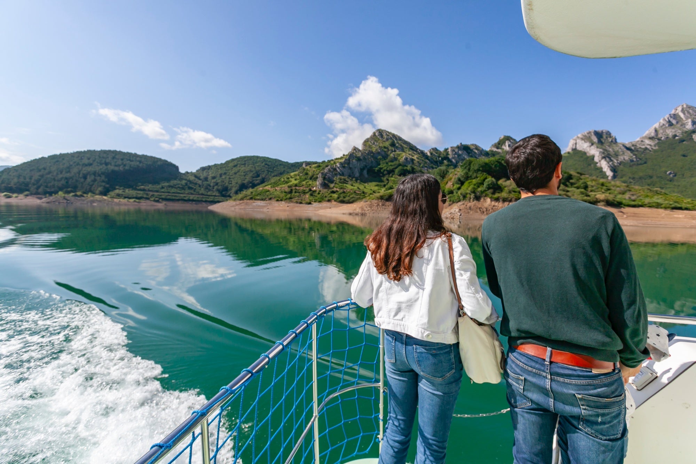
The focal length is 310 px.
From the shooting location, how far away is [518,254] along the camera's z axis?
1.04 meters

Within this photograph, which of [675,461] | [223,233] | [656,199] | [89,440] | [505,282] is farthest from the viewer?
[656,199]

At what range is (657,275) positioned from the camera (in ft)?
34.1

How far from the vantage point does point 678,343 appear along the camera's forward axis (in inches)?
60.4

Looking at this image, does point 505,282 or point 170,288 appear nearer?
point 505,282

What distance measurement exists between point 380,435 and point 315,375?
29.4 inches

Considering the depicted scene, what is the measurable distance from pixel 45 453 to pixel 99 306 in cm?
410

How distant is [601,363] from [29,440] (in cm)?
387

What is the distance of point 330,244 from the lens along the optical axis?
51.2 feet

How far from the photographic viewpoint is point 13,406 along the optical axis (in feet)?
9.34

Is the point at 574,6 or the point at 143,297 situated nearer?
the point at 574,6

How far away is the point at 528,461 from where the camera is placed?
1.16 meters

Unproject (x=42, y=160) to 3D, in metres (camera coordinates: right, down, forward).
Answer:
(-76.87, -17.85, 77.62)

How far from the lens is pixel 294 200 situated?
185ft

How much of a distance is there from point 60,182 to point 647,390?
92.6 metres

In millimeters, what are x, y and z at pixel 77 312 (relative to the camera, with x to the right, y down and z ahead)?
(-4652, 1388, 5309)

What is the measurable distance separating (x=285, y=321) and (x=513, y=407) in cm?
459

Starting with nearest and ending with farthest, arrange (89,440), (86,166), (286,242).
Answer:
(89,440)
(286,242)
(86,166)

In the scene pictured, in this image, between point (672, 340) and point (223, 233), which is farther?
point (223, 233)

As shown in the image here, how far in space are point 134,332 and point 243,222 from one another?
2562 cm

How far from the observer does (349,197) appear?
54.1m

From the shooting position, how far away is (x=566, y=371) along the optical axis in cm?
100

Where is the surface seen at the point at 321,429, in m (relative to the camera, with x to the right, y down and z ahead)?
(-0.24, 1.79, 2.80)
